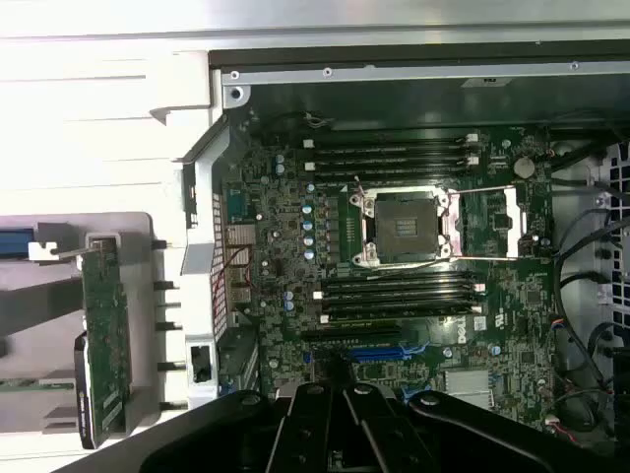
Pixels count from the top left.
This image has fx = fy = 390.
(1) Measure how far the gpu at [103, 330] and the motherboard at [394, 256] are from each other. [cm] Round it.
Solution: About 26 cm.
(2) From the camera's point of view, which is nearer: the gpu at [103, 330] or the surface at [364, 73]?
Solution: The surface at [364, 73].
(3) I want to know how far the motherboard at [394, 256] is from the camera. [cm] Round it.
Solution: About 36 cm.
